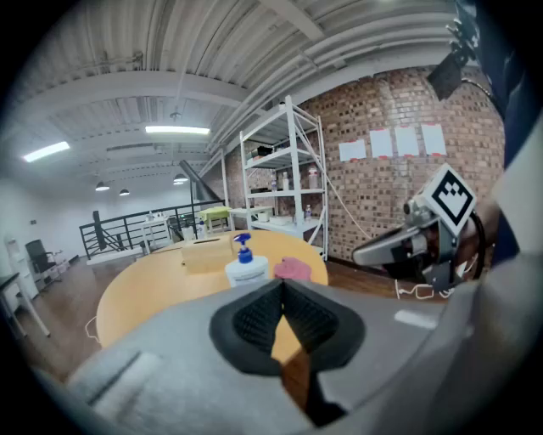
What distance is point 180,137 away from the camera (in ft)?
8.370

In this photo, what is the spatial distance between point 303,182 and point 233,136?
272.0 centimetres

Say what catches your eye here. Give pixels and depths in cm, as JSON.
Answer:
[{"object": "dispenser", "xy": [246, 264], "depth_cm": 24.6}]

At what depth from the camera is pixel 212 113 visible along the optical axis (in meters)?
2.161

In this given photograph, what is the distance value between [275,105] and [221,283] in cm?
278.7

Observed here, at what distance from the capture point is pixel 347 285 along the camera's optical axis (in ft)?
3.763

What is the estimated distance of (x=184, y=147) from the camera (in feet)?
10.751

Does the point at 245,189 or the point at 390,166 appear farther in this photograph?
the point at 245,189

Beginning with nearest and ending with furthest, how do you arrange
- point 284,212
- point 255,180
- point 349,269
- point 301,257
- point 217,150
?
1. point 301,257
2. point 349,269
3. point 284,212
4. point 255,180
5. point 217,150

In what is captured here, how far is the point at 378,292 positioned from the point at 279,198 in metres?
1.909

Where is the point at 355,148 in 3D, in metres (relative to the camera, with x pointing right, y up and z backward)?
(0.849, 0.732, -1.157)

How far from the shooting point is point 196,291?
0.317m

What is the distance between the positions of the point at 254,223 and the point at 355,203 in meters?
1.354

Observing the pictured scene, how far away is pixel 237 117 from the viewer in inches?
86.10

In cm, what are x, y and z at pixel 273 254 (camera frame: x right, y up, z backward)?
(-1.5, -17.0, -55.1)

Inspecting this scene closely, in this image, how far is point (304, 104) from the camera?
146.0 centimetres

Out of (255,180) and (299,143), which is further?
(255,180)

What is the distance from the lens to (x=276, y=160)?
1458mm
